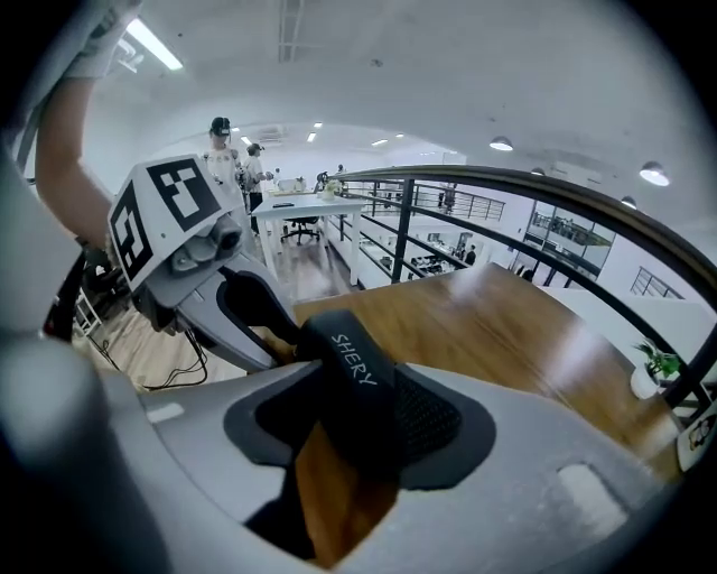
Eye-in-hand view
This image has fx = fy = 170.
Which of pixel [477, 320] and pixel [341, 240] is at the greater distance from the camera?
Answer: pixel [341, 240]
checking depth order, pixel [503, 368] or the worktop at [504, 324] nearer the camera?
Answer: pixel [503, 368]
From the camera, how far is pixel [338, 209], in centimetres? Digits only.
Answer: 114.2
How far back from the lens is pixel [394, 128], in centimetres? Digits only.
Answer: 294.3
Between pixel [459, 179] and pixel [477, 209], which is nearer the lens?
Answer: pixel [459, 179]
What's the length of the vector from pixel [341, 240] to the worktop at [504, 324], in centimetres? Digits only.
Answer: 239.6
